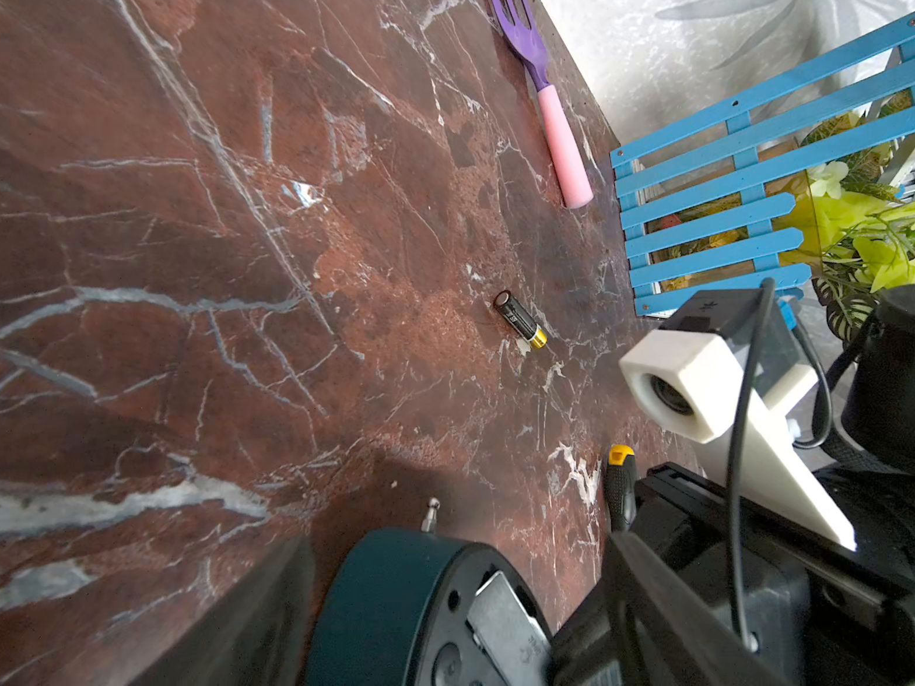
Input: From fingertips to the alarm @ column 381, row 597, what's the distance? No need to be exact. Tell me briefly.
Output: Distance is 48 millimetres.
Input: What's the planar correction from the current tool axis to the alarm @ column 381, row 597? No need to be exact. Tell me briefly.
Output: The gripper should go 24 millimetres left and 40 millimetres down.
